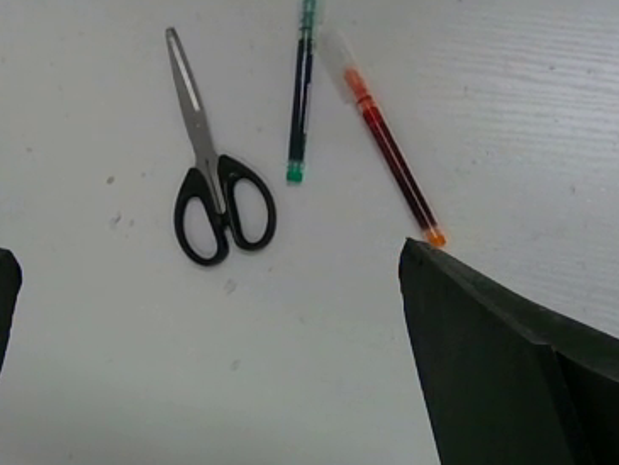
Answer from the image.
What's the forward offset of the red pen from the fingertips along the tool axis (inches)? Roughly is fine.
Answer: 9 inches
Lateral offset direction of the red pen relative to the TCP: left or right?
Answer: Right
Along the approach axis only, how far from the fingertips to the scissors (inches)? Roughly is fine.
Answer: 7 inches
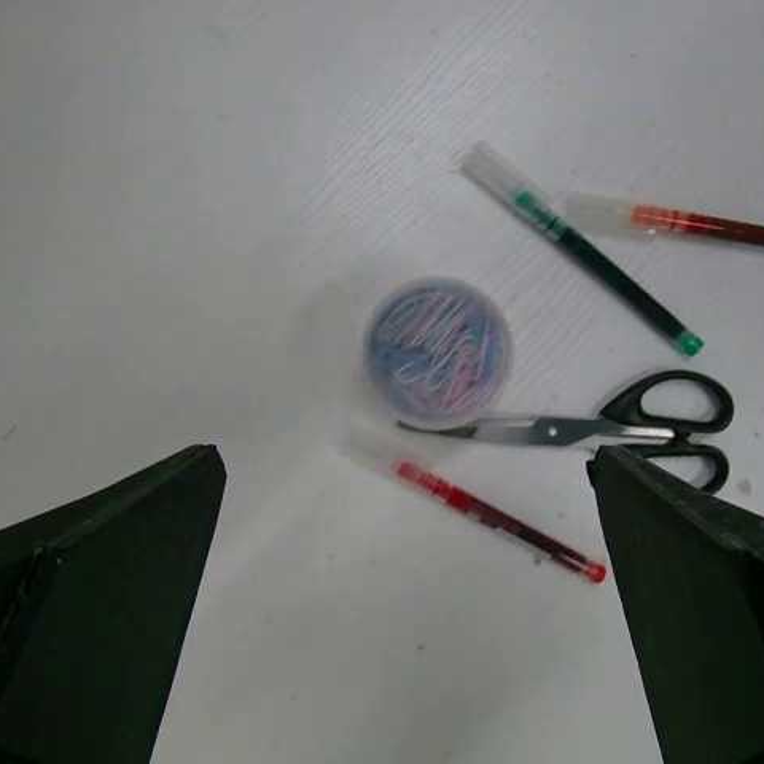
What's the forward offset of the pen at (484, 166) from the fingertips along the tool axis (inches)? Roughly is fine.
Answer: 7 inches
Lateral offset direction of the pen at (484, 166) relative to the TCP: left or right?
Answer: Right
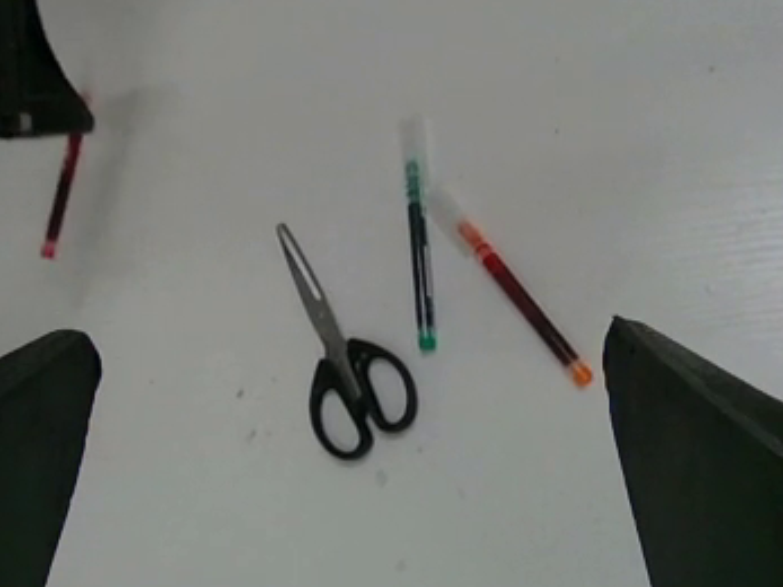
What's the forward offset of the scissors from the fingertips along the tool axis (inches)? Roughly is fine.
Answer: 7 inches
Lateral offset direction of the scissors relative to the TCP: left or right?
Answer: Left
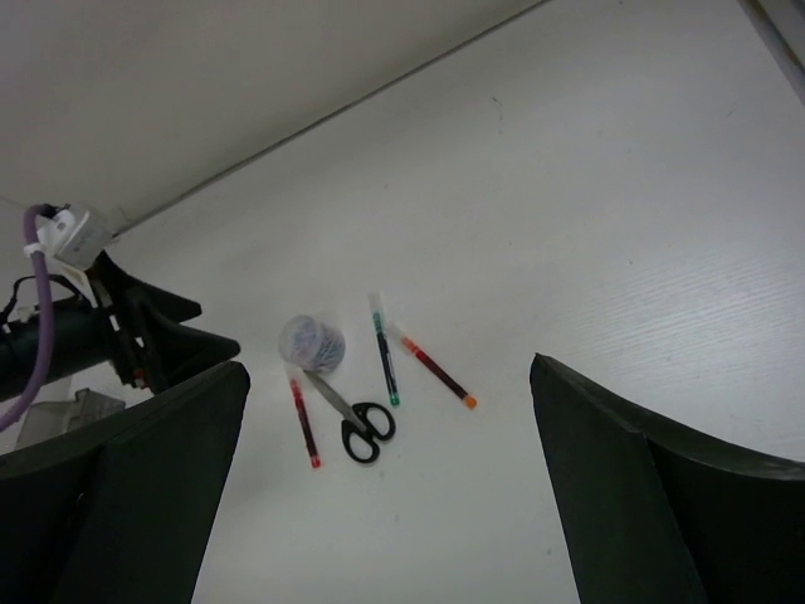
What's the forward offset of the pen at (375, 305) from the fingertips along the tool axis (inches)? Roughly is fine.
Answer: 12 inches
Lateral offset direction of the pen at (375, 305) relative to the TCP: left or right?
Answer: Left
